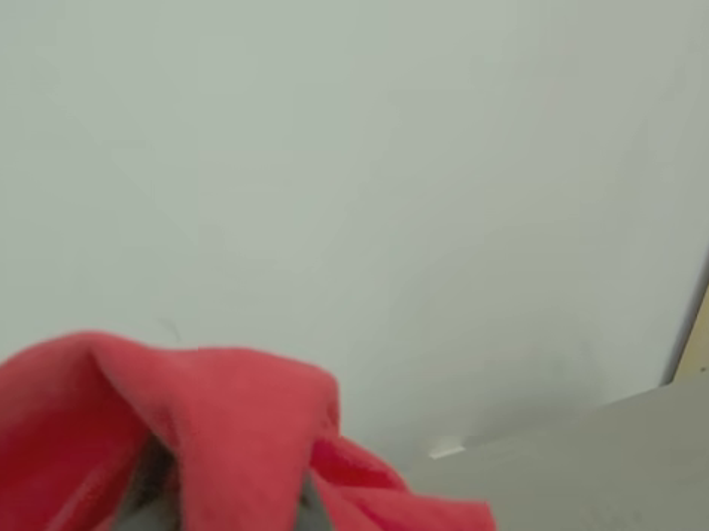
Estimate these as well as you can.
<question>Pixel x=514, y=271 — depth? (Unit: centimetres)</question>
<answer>~118.6 cm</answer>
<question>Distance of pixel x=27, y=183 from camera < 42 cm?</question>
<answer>no</answer>
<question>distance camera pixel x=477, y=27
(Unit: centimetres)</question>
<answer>~95.8 cm</answer>
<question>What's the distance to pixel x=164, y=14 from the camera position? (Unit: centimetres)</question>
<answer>~63.7 cm</answer>
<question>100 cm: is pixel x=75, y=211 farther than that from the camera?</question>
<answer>no</answer>
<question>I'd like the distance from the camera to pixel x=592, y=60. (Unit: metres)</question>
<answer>~1.168 m</answer>
